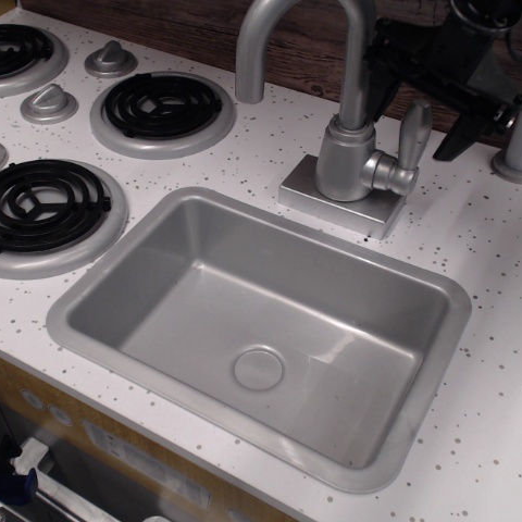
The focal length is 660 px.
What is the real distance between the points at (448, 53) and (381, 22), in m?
0.05
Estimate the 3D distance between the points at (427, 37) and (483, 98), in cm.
5.2
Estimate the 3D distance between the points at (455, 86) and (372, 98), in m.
0.05
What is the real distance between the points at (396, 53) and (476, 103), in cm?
5.9
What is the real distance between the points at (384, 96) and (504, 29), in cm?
9.3
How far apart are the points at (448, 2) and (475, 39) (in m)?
0.03
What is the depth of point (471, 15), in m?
0.35
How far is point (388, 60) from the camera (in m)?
0.41
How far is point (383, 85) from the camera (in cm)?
42.3
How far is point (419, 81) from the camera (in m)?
0.42
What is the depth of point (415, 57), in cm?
39.8
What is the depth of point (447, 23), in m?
0.37
